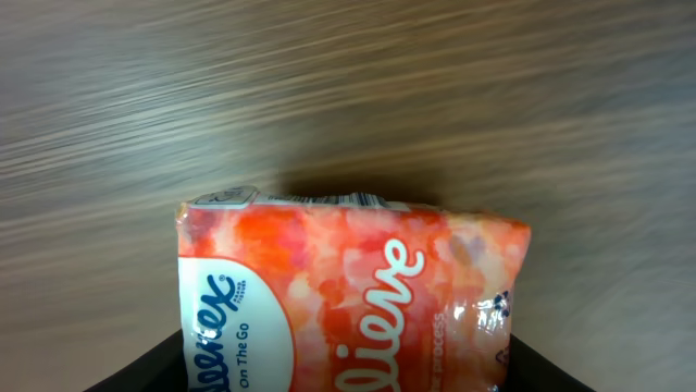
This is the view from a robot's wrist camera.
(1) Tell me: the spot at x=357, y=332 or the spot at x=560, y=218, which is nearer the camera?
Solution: the spot at x=357, y=332
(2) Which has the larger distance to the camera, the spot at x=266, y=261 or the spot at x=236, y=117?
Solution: the spot at x=236, y=117
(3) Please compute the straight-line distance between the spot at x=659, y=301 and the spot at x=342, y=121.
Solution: around 10.7 centimeters
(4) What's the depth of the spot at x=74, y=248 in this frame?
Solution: around 12.0 centimeters
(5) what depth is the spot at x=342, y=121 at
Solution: around 10.0 centimeters
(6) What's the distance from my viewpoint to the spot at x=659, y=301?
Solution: around 10.3 centimeters
